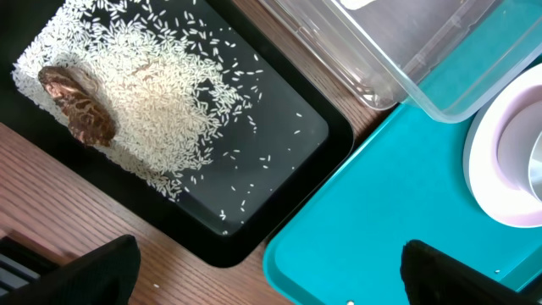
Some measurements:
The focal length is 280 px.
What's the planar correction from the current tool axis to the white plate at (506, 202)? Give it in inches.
right 11 in, down 5 in
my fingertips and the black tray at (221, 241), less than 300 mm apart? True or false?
true
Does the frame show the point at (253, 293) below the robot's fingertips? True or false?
true
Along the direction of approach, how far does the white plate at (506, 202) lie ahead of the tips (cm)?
19 cm
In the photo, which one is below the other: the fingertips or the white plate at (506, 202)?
the fingertips
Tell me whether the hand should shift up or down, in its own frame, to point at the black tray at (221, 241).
down
